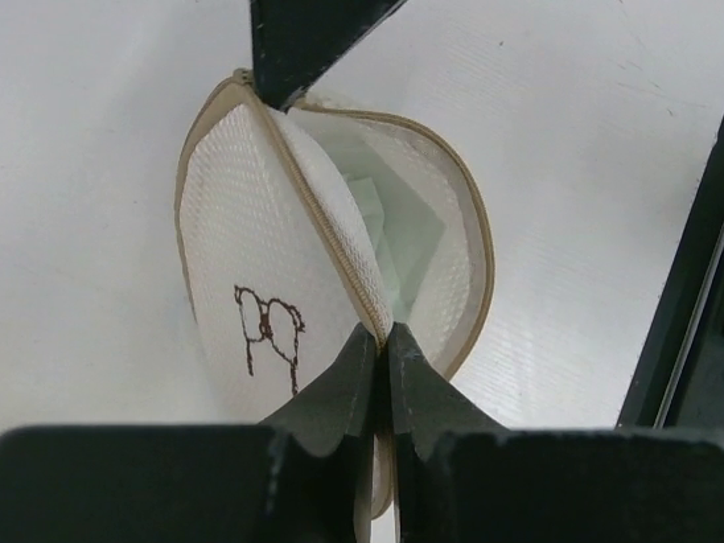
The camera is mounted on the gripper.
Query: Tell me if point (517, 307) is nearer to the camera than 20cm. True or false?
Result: False
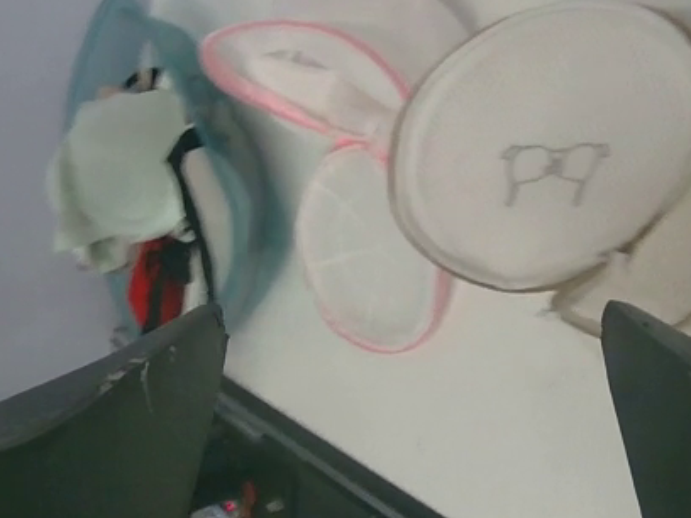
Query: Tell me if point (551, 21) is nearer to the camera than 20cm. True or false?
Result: False
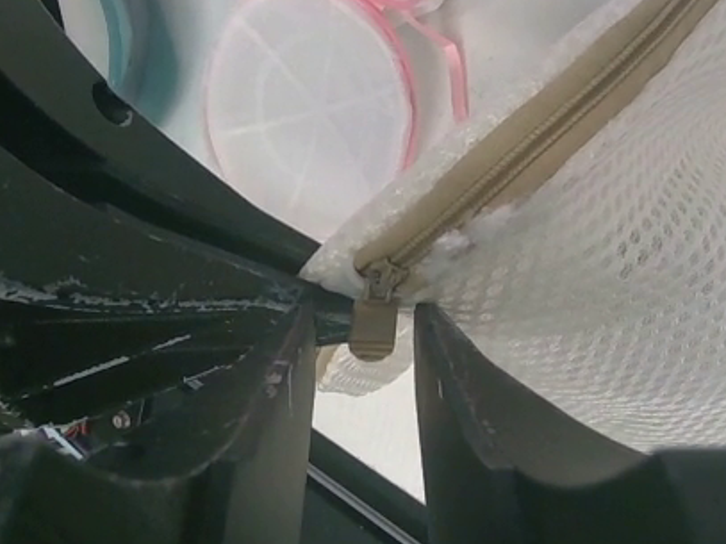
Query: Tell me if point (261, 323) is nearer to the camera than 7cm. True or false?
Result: False
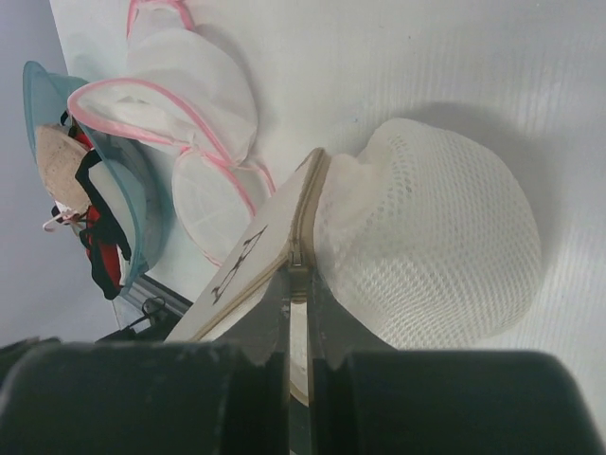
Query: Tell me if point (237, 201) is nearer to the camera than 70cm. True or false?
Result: True
